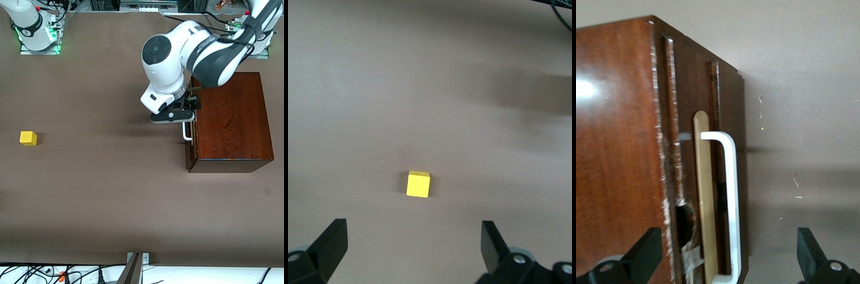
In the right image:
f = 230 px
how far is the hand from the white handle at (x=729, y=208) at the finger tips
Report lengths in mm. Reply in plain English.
Around 54 mm, I'd say.

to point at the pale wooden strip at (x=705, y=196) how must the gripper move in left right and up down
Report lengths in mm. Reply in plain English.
Slide 27 mm to the left and 9 mm up.

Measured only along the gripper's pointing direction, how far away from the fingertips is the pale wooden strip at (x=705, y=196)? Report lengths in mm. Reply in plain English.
I'd say 57 mm.

